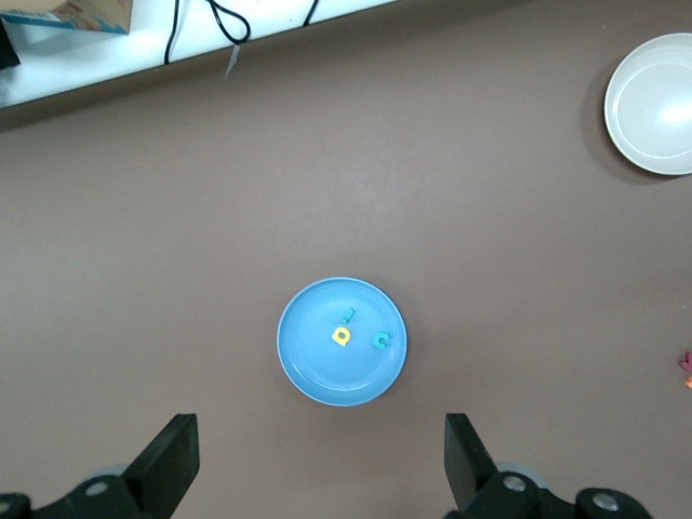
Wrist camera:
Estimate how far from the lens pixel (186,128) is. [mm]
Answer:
That's 667 mm.
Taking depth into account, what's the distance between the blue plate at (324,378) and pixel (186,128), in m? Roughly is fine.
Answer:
0.46 m
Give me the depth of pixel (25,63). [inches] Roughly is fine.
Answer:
Looks like 24 in.
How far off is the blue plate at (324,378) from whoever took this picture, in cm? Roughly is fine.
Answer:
Close to 65 cm.
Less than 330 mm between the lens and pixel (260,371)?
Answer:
No
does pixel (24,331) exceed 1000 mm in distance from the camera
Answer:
No
